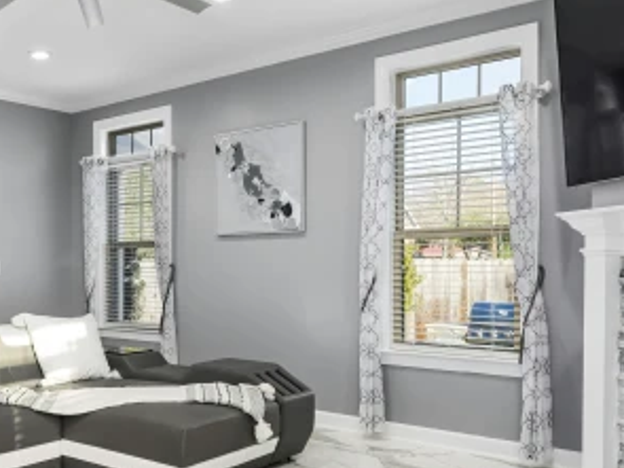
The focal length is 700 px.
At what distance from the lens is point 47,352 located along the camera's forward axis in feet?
14.4

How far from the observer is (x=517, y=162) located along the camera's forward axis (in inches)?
183

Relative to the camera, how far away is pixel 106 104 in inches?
263

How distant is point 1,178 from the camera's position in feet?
20.1

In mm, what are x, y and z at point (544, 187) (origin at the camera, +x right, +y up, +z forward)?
(1293, 253, 4676)

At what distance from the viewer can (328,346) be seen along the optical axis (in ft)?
17.6

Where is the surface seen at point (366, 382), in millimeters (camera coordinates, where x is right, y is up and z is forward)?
(330, -1039, 5043)

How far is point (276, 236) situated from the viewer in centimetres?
563

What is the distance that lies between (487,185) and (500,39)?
0.89m

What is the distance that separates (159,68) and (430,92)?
219 cm

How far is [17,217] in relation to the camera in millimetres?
6264

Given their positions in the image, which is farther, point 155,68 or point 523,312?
point 155,68

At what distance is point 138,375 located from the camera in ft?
14.8

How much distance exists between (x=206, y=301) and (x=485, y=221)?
2.30 metres

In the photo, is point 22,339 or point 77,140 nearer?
point 22,339

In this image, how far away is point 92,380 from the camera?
4.46 meters

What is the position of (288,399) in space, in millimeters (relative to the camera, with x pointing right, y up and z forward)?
(-167, -990, 4212)

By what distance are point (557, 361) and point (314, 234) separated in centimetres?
182

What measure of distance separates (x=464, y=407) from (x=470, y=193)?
4.56 feet

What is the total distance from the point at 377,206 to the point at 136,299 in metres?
2.63
